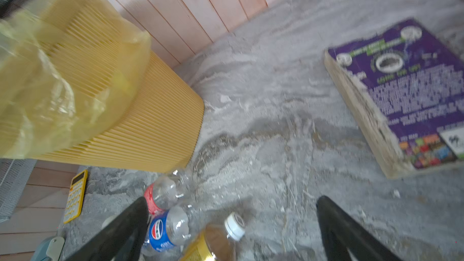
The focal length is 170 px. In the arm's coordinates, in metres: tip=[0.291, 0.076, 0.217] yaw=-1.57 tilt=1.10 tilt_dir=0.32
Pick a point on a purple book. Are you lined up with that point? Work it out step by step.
Purple book: at (421, 92)
Spot straight below the gripper: (304, 212)
Offset right in the image ≈ 0.172 m
Offset up in the image ≈ 0.119 m
Image right, in the arm's axes = (cos(yaw), sin(yaw)) = (cos(-1.57), sin(-1.57)) = (0.001, -1.000)
Image up, in the arm's axes = (-sin(yaw), cos(yaw)) = (1.000, 0.001)
Move = offset right × image right + offset up × image up = 0.172 × (0.001, -1.000) + 0.119 × (1.000, 0.001) = (0.119, -0.172) m
Goal = tip + move = (0.291, 0.076) + (0.119, -0.172) = (0.410, -0.096) m
Distance to move = √(0.119² + (-0.172)²) = 0.209 m
Lined up (within 0.02 m)? 0.209 ≥ 0.02, so no
